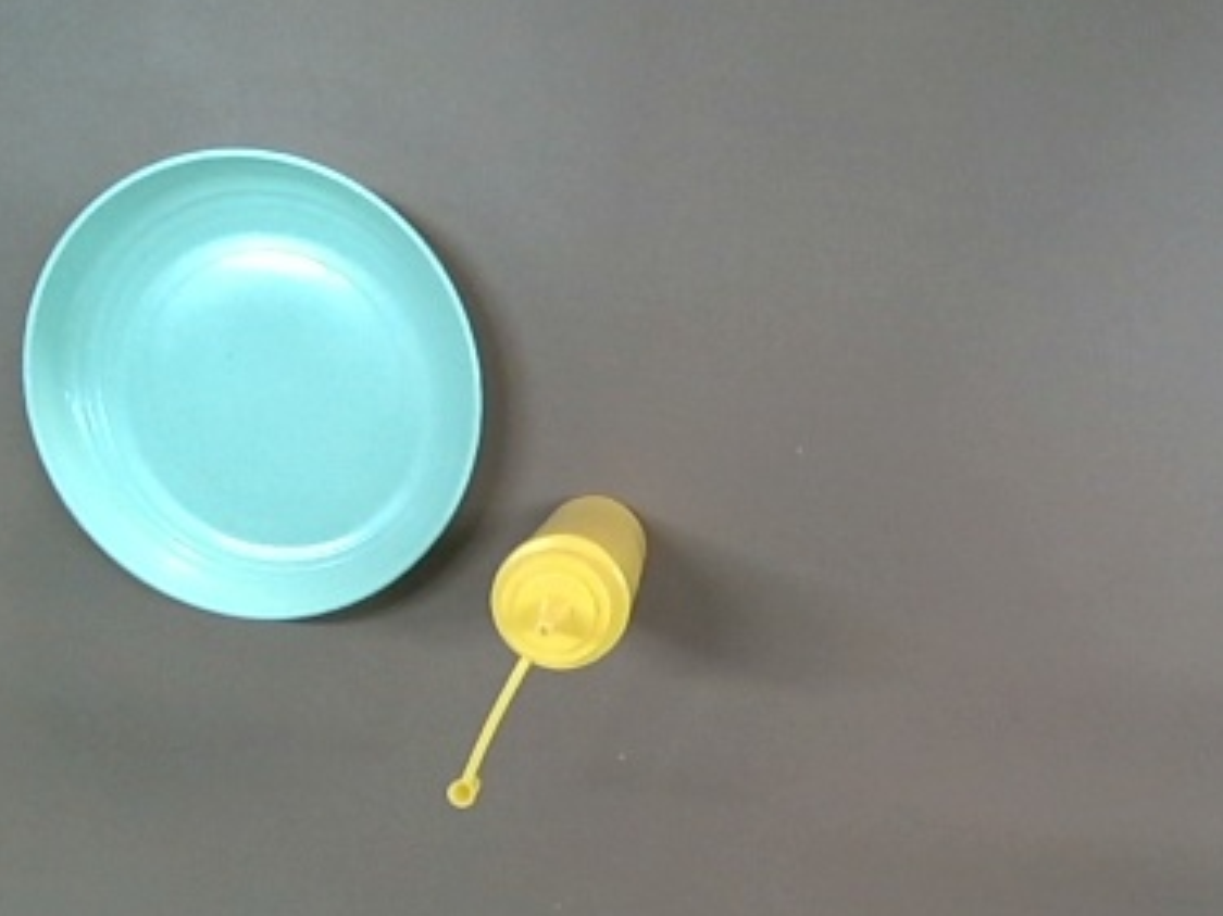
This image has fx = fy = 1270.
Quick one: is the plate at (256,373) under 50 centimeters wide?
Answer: yes
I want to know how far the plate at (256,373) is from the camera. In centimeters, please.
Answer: 55.6 centimeters
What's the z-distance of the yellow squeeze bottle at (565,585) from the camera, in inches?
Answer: 16.7 inches
